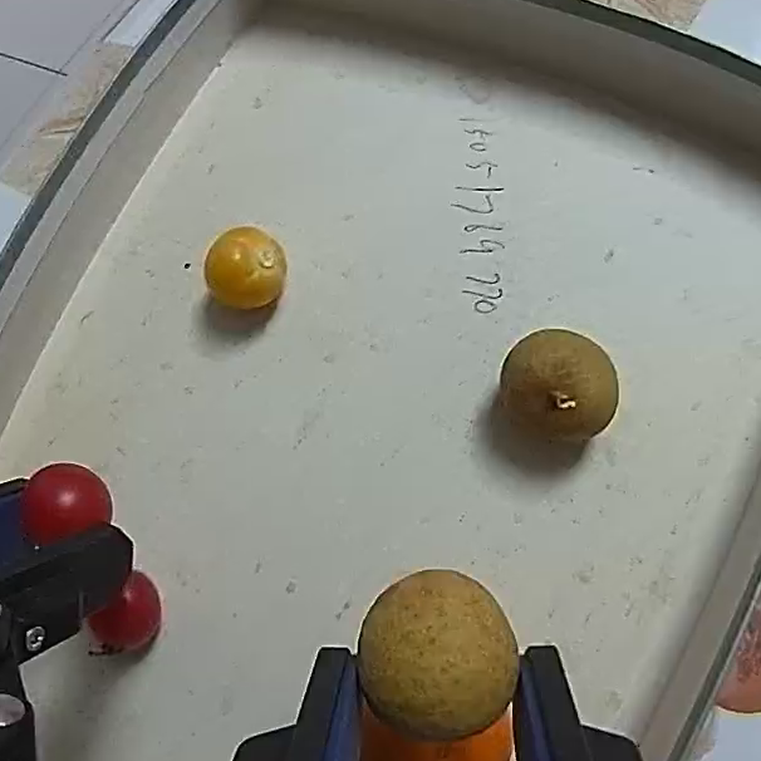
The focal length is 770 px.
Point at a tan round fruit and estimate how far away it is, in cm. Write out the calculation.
Pixel: (441, 656)
Endpoints: (438, 570), (438, 740)
Apparent size = 740 - 570 = 170 px
Actual size ~ 2.6 cm
Distance = focal length * actual size / apparent size = 770 * 2.6 / 170 = 11.8 cm
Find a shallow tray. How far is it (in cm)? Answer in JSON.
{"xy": [469, 163], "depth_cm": 21.1}
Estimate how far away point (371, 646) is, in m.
0.115
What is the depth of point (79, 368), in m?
0.216
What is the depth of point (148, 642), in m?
0.199
